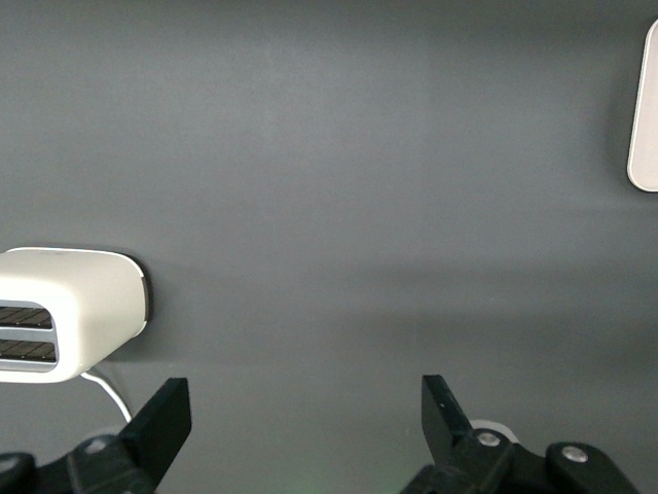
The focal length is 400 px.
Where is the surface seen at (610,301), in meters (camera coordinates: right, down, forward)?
(0.398, 0.071, 0.565)

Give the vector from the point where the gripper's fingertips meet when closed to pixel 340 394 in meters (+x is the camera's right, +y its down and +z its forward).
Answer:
(0.024, 0.161, 0.458)

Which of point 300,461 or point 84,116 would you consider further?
point 300,461

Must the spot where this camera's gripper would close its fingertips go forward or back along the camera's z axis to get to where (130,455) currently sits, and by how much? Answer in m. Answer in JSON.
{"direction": "back", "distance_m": 0.054}

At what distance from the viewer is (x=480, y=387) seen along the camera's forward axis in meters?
0.605

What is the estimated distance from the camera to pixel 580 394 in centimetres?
59.7

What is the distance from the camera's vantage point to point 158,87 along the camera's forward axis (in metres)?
0.545

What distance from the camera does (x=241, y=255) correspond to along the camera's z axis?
1.925 feet

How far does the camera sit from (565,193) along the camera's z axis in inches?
21.23

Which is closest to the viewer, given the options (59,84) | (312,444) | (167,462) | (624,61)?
(167,462)

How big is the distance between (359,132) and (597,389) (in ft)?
1.706

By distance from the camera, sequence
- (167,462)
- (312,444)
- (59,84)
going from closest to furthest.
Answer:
1. (167,462)
2. (59,84)
3. (312,444)

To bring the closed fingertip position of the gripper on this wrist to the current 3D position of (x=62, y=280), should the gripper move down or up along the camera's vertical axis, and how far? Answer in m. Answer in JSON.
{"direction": "up", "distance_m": 0.027}

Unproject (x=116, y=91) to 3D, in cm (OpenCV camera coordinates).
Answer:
(-30.0, -22.3, 54.9)

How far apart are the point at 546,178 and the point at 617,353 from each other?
0.930 feet

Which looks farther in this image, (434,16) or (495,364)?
(495,364)

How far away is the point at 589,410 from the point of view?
23.65 inches

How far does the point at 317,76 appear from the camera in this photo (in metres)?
0.529

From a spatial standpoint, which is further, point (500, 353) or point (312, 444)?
point (312, 444)

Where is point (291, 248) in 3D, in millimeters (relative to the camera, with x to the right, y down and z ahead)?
(-59, -4, 579)

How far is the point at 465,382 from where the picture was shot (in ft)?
1.983

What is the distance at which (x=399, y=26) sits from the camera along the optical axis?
1.674ft

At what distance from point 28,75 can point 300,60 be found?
38.4cm

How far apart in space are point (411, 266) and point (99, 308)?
1.366 feet

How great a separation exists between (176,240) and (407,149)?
0.358 metres

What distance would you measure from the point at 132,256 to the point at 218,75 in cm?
29.4

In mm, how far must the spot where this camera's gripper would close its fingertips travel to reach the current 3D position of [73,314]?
415
